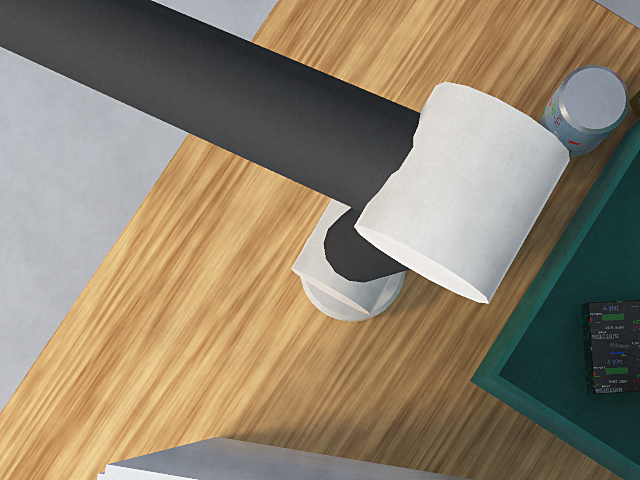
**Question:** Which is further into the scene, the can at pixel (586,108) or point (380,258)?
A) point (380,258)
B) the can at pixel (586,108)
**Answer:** B) the can at pixel (586,108)

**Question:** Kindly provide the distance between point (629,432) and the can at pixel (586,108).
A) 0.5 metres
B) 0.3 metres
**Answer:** B) 0.3 metres

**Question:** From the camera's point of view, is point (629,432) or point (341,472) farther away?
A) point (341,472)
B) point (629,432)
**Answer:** B) point (629,432)

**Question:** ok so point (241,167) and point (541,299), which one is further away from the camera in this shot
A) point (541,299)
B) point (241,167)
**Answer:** B) point (241,167)

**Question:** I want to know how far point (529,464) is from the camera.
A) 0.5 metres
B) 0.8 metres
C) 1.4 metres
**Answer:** C) 1.4 metres

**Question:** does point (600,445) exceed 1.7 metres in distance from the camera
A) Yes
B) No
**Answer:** B) No

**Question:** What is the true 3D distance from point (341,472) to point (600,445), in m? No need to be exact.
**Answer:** 0.3 metres

